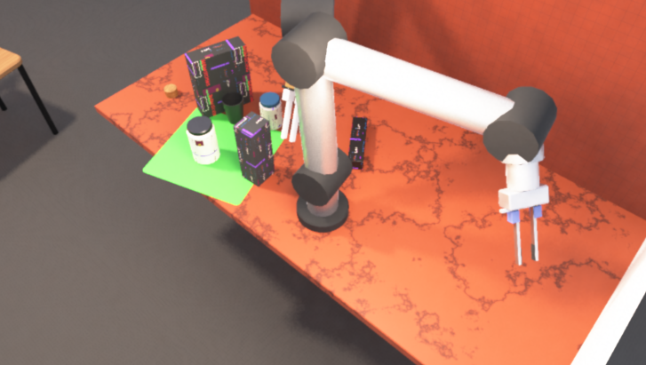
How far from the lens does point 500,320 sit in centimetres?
126.1

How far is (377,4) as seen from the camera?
5.373 feet

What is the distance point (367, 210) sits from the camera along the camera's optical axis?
4.824 ft

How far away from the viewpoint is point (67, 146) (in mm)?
2634

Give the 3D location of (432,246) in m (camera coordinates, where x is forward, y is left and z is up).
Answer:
(1.395, -0.286, -0.167)

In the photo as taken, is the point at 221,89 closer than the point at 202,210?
Yes

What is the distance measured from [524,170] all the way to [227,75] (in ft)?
3.13

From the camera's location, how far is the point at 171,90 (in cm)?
176.3

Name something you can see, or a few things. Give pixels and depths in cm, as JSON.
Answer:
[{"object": "jar", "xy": [271, 109], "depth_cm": 160.5}, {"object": "box", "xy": [357, 142], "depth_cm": 159.1}]

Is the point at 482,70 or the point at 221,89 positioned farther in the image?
the point at 221,89

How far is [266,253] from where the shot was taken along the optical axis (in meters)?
2.23

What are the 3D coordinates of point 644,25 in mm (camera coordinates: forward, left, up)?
(1156, -697, 341)

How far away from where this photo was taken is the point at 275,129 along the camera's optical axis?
166.9cm

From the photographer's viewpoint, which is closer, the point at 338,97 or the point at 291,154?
the point at 291,154

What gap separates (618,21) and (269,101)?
0.93 metres

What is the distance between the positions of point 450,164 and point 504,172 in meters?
0.16

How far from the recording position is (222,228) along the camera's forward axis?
7.569 ft

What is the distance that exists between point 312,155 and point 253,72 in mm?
735
